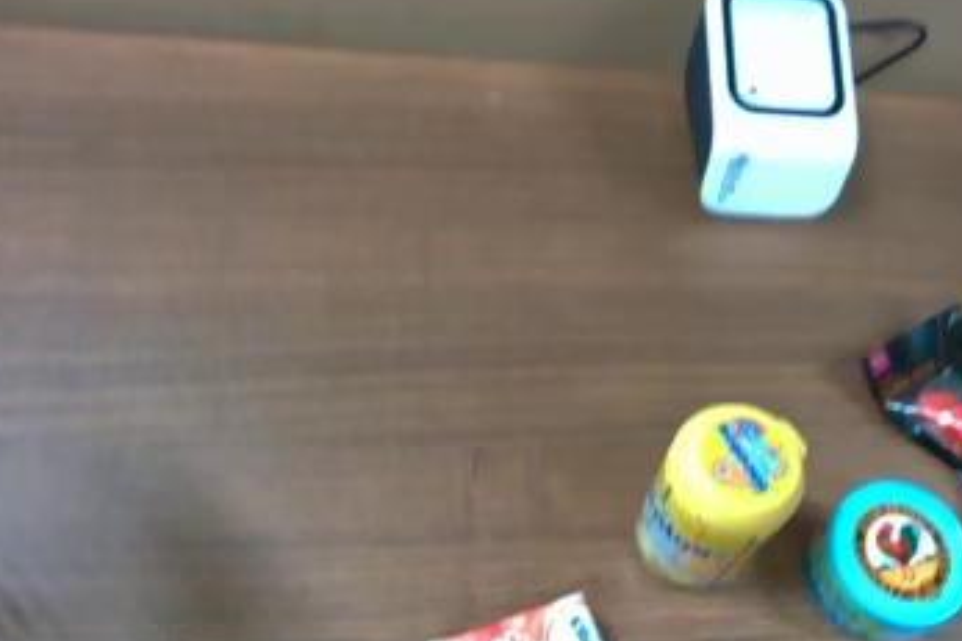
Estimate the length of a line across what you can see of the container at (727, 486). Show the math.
True size ≈ 5.2 cm
Opposite edges: (663, 467), (778, 527)
Size in pixels = √((778 − 663)² + (527 − 467)²) = 130 px
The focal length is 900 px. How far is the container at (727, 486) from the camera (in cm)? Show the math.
Distance = focal length × true size ÷ size in pixels = 900 × 5.2 ÷ 130 = 36.0 cm
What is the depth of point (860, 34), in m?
0.612
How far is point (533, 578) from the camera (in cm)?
42.3
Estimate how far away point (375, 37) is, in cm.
57.8
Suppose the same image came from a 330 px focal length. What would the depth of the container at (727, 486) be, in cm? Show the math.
Distance = focal length × true size ÷ size in pixels = 330 × 5.2 ÷ 130 = 13.2 cm
